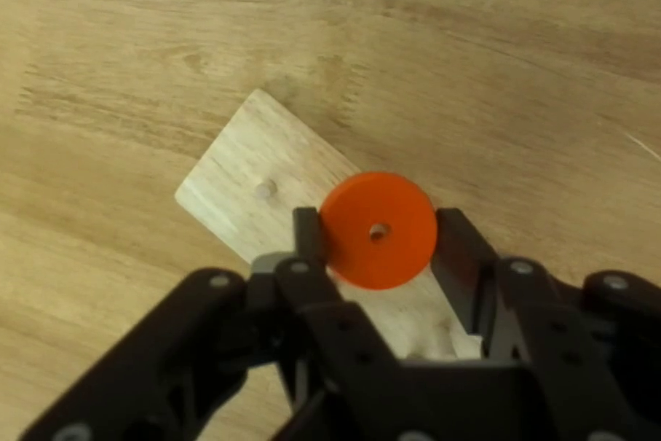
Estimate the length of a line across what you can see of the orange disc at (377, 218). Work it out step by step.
Real size ≈ 3.7 cm
Edges: (372, 172), (387, 288)
Size in pixels = √((387 − 372)² + (288 − 172)²) = 117 px
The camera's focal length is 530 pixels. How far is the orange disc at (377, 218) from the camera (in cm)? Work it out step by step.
Depth = focal length × real size ÷ size in pixels = 530 × 3.7 ÷ 117 = 16.8 cm
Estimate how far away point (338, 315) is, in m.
0.099
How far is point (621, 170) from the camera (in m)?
0.188
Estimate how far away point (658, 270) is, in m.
0.188
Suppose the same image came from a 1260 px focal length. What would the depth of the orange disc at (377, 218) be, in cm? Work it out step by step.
Depth = focal length × real size ÷ size in pixels = 1260 × 3.7 ÷ 117 = 39.8 cm
